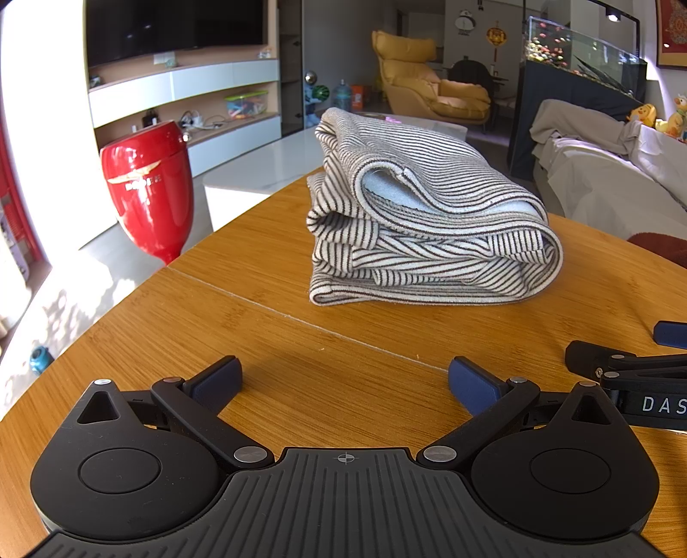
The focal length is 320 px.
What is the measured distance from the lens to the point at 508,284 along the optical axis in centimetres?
18.1

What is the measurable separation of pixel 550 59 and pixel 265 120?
85.72 inches

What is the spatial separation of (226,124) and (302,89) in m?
0.936

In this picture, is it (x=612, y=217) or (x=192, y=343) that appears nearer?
(x=192, y=343)

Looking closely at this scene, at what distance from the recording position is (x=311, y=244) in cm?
24.9

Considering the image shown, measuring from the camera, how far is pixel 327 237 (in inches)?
6.87

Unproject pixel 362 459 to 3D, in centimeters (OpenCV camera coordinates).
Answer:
(0.4, 3.7, 6.0)

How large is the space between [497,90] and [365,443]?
4436 millimetres

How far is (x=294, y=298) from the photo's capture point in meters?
0.199

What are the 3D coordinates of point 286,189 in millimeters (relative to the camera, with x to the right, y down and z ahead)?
(-64, -103, 338)

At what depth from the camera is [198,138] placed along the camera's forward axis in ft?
5.923

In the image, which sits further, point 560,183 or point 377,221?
point 560,183

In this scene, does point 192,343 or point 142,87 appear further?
point 142,87

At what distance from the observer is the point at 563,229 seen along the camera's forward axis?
282mm

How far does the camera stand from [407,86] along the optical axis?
1868 millimetres

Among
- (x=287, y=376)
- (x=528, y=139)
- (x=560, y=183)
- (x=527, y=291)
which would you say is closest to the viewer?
(x=287, y=376)

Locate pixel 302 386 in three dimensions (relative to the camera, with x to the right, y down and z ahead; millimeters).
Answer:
(-20, 49, 149)

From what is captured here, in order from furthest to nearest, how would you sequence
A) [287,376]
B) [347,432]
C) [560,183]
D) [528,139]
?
[528,139]
[560,183]
[287,376]
[347,432]

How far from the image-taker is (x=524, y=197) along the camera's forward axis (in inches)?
6.81

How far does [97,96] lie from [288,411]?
1.846 meters

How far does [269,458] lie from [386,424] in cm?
8.3

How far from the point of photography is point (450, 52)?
13.776ft

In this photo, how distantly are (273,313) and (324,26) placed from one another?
3752 mm
